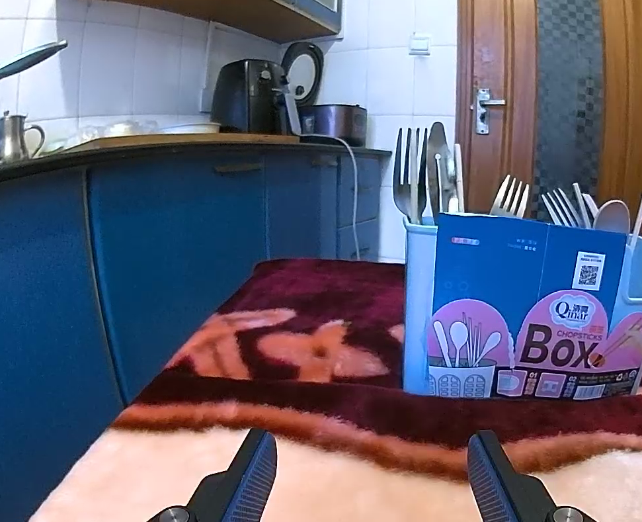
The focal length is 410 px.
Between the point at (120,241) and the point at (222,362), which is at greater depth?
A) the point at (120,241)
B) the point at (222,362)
A
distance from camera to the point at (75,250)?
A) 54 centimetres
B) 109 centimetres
A
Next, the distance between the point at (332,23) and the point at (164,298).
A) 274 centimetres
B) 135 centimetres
B
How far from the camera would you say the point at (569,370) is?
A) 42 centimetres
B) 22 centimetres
B
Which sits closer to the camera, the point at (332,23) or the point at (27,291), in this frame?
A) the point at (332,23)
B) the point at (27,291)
B
